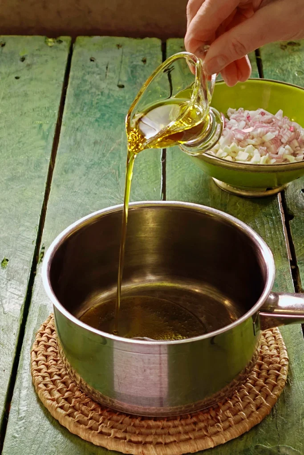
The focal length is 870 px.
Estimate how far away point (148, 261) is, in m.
0.671
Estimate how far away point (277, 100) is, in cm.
82.7
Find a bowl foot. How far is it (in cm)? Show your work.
Position in the image: (250, 190)
Edges: (217, 185), (284, 189)
Span in pixels = sqrt((284 - 217)^2 + (189 - 185)^2) = 67 px
True span: about 5.8 cm
Depth = focal length * true span / span in pixels = 870 * 5.8 / 67 = 75.3 cm
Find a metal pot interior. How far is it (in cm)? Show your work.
Position in the image: (160, 266)
Edges: (51, 263), (266, 270)
Span in pixels = sqrt((266 - 51)^2 + (270 - 263)^2) = 215 px
True span: about 15.9 cm
Depth = focal length * true span / span in pixels = 870 * 15.9 / 215 = 64.3 cm
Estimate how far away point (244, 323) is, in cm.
52.1
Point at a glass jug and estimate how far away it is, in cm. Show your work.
Position in the image: (176, 107)
Edges: (170, 146), (185, 52)
Span in pixels = sqrt((185 - 170)^2 + (146 - 52)^2) = 95 px
True span: about 6.9 cm
Depth = focal length * true span / span in pixels = 870 * 6.9 / 95 = 63.2 cm
